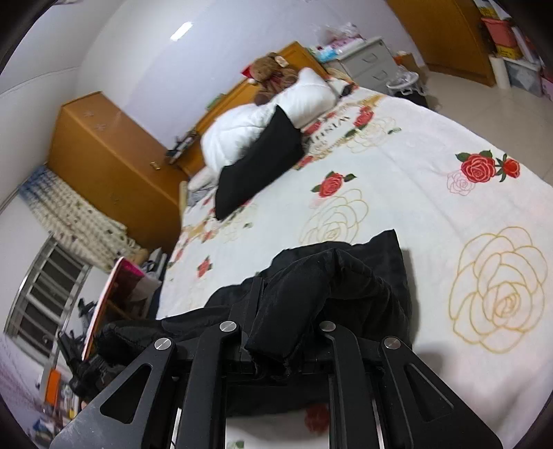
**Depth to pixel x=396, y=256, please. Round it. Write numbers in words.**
twenty-six centimetres

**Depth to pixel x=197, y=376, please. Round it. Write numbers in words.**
five centimetres

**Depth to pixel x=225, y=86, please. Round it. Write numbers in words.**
one hundred forty centimetres

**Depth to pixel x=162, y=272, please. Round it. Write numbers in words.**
one hundred fifty centimetres

